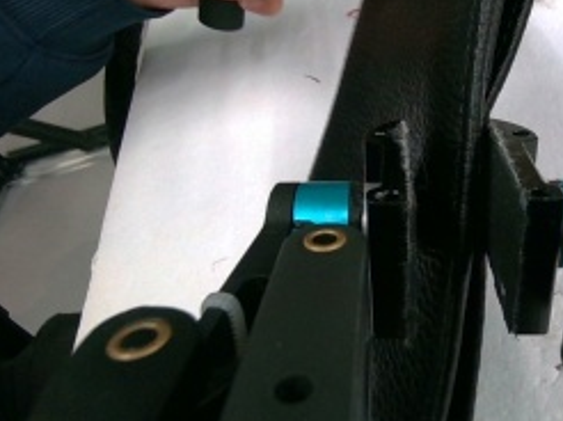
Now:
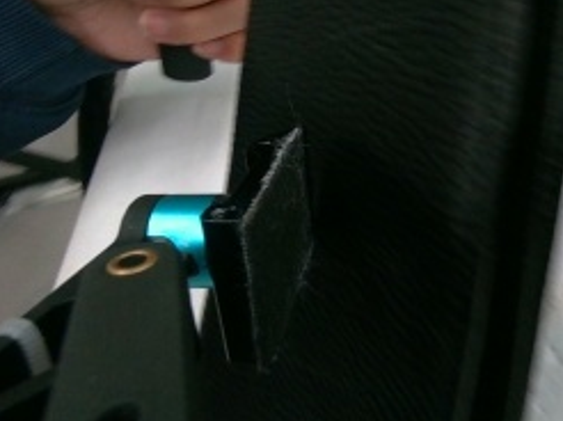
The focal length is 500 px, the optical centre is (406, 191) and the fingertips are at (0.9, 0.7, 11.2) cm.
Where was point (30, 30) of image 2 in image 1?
out of view
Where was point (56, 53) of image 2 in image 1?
[98, 1]
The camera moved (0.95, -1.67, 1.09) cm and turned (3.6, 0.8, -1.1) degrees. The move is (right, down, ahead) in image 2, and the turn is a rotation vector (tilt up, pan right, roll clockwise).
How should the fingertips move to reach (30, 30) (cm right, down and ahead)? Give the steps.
Match in image 1: out of view, so can't triangulate
Estimated depth: about 22.8 cm
Right of the camera: about -17.4 cm
Down from the camera: about -7.4 cm
Offset = (right, down, depth) - fingertips = (-17.4, -7.4, 22.8) - (0.9, 0.7, 11.2) = (-18.3, -8.1, 11.6) cm
Would the fingertips close on that exact spot? no
